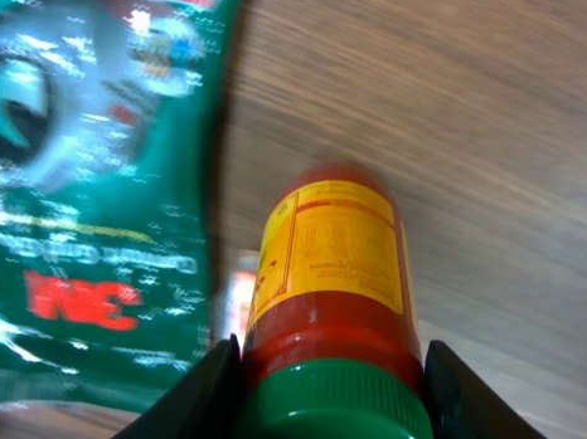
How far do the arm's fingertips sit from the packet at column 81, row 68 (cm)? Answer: 16.7 cm
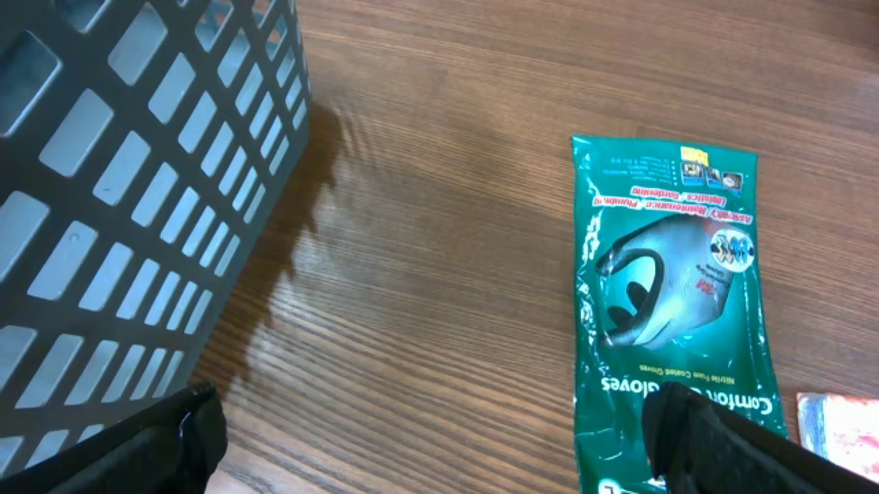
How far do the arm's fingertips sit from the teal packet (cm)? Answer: 25.7 cm
